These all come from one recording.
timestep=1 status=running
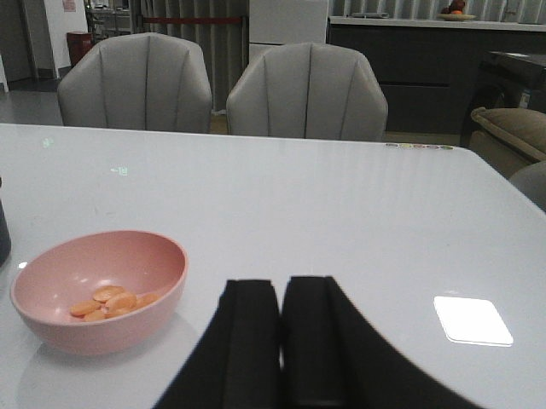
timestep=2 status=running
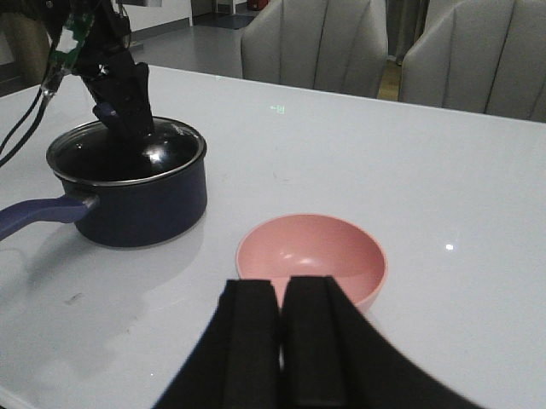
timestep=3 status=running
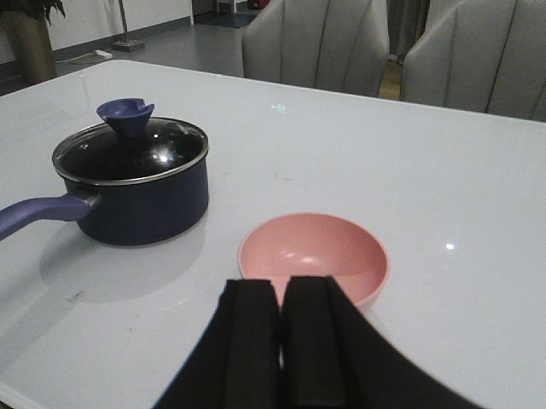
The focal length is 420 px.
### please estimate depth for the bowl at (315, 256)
About 17.2 in

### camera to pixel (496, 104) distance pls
About 46.6 in

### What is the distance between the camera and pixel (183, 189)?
About 18.0 in

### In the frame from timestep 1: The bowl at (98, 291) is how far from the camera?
About 15.2 in

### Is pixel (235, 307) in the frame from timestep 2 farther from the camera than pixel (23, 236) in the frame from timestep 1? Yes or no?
No

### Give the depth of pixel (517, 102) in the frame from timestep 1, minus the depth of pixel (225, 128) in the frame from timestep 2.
36.1 in

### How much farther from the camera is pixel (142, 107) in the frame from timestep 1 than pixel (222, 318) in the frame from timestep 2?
51.6 in

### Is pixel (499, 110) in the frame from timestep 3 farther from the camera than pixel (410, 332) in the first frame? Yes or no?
Yes

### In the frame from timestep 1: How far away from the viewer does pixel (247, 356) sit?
About 3.2 in

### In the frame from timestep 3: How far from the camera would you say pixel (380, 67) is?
About 47.9 in

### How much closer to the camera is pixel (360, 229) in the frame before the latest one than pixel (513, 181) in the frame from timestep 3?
7.7 in

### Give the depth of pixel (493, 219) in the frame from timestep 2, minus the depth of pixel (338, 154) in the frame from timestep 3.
-5.9 in

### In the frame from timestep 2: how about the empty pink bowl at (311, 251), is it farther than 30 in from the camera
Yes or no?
No

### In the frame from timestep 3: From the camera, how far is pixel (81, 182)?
About 16.7 in

